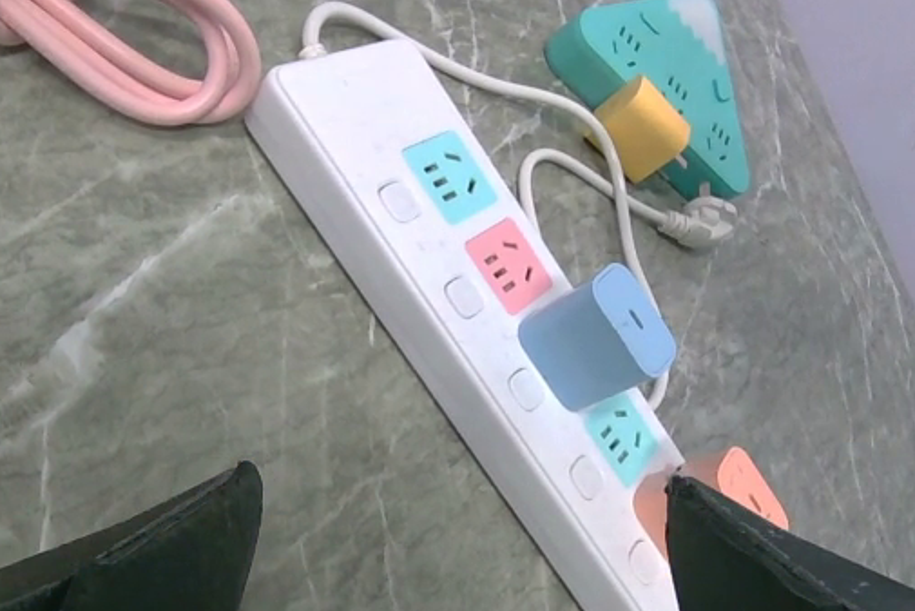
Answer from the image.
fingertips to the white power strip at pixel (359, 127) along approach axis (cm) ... 15.9
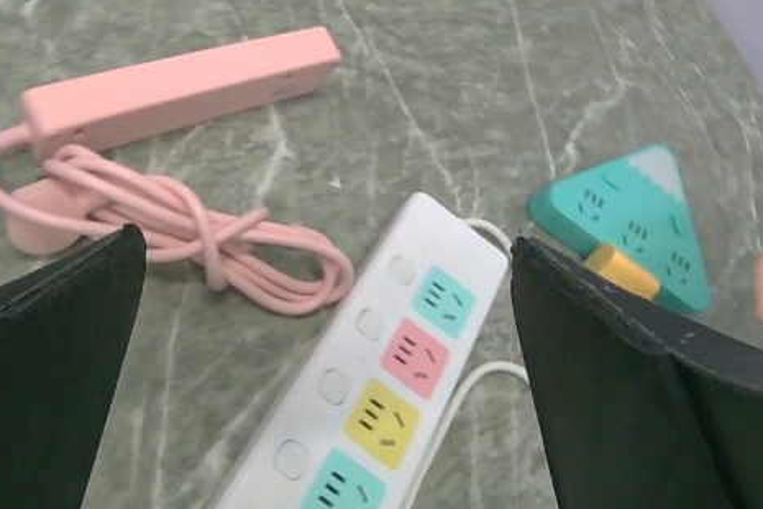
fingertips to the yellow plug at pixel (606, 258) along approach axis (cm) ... 15.9
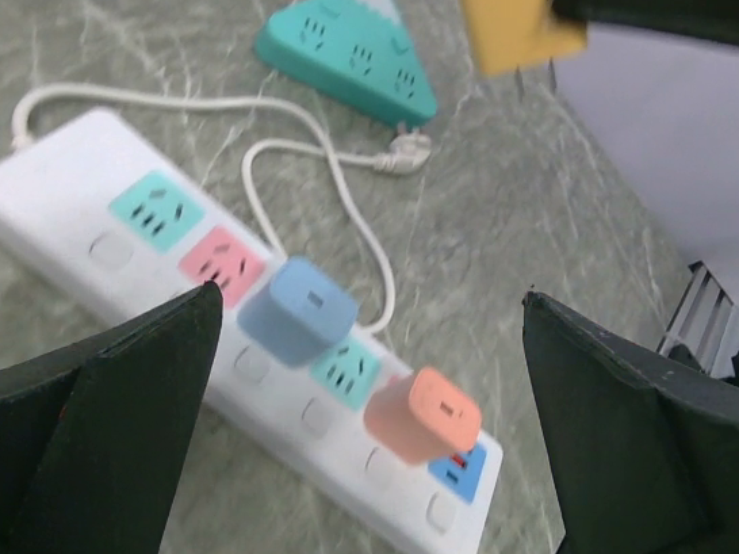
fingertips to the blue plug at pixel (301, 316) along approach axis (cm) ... 4.0
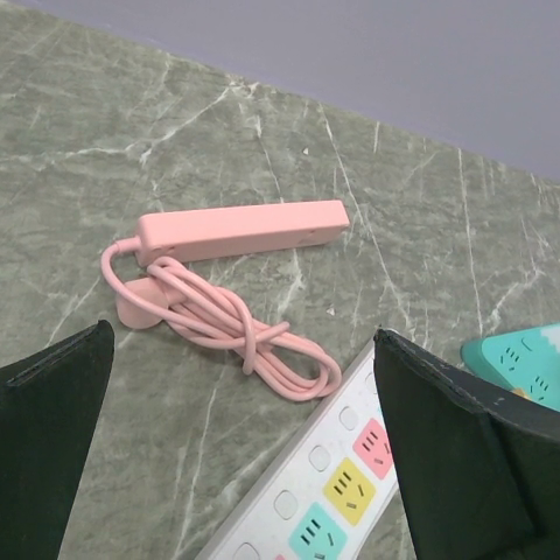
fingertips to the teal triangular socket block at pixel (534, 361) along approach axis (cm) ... 15.7
